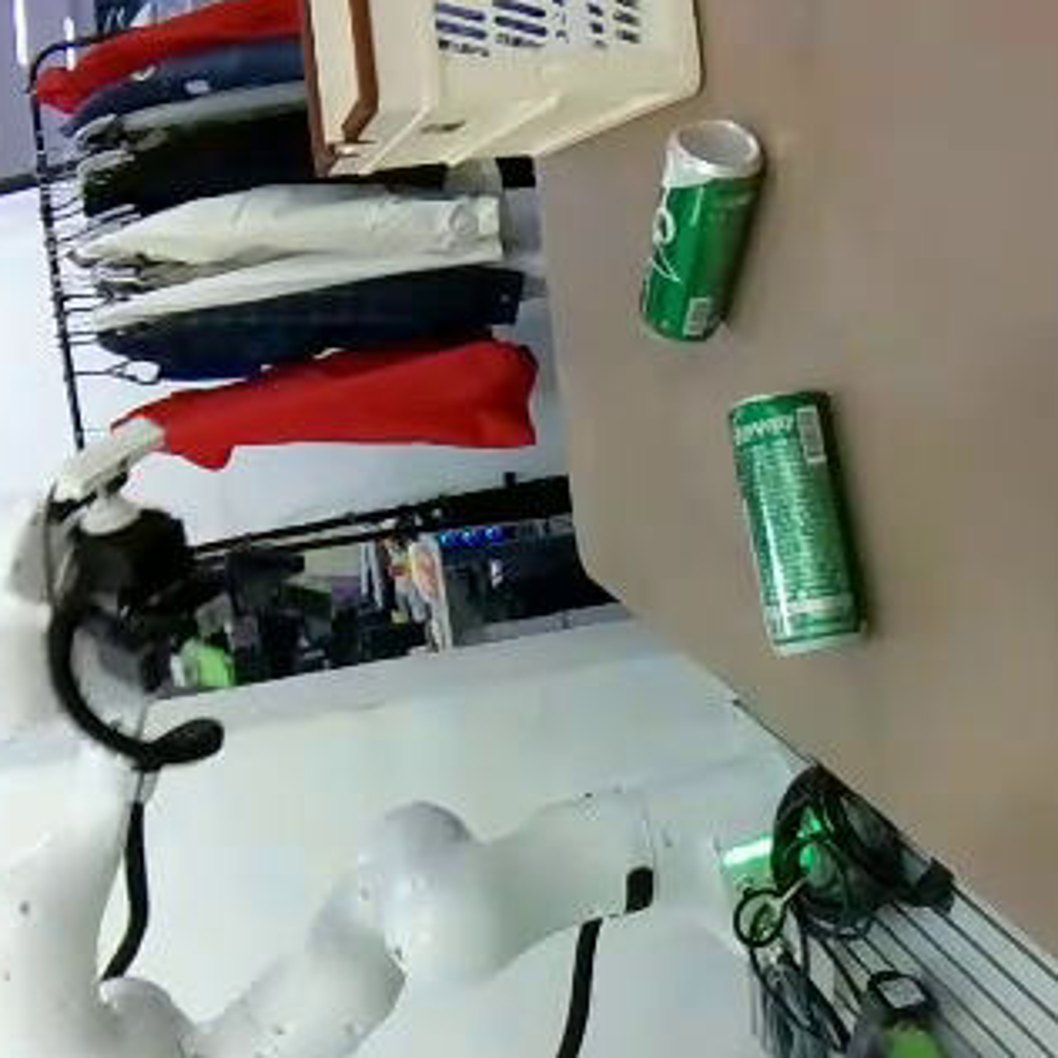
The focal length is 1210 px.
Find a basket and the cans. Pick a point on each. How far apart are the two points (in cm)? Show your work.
Basket: at (507, 1), depth ≈ 61.5 cm
Cans: at (698, 229), depth ≈ 63.1 cm
Difference in the image plane ≈ 18.0 cm
Depth difference = 63.1 - 61.5 = 1.6 cm
Total distance = sqrt(difference in the image plane^2 + depth difference^2) = sqrt(18.0^2 + 1.6^2) = 18.1 cm
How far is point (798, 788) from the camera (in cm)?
101.3
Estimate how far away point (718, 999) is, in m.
2.494
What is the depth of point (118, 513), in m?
0.756
